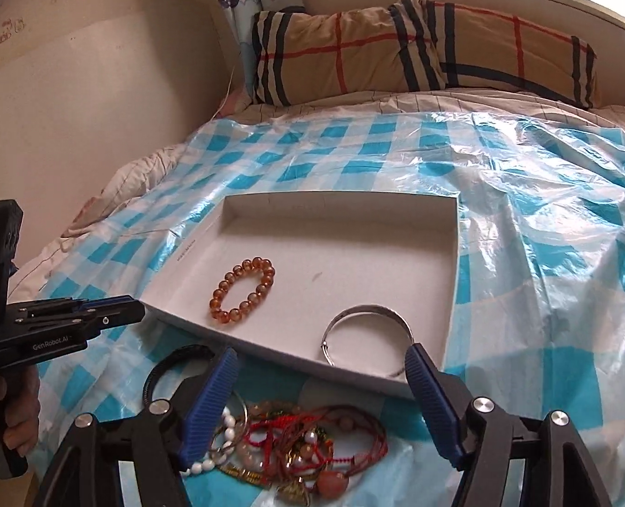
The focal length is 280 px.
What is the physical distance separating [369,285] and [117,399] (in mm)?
254

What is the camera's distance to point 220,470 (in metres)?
0.141

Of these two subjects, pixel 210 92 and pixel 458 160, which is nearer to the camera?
pixel 458 160

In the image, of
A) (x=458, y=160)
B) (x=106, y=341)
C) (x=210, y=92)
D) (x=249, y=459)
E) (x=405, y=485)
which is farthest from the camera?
(x=210, y=92)

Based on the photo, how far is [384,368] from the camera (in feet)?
0.596

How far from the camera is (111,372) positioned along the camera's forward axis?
0.673 ft

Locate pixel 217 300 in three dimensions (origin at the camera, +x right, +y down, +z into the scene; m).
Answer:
(-0.094, 0.045, 0.265)

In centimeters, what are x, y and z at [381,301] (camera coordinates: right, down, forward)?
(5.6, 3.9, 22.3)

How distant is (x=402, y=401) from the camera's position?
6.25 inches

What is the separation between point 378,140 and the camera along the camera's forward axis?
0.520 meters

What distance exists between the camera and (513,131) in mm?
426

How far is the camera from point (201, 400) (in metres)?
0.075

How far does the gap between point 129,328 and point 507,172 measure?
51.0 centimetres

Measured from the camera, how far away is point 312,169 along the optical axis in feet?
1.480

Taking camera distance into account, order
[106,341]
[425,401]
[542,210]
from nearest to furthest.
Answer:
[425,401] < [542,210] < [106,341]

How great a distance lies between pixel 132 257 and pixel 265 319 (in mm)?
275

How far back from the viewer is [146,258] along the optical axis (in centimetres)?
36.4

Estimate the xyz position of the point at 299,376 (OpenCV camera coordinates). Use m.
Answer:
(-0.010, 0.088, 0.191)

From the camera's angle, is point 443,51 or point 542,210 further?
point 443,51

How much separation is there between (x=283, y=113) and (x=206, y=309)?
78.1cm

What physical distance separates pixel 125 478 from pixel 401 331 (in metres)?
0.242

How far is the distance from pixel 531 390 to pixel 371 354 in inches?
4.59

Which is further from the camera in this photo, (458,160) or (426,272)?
(458,160)
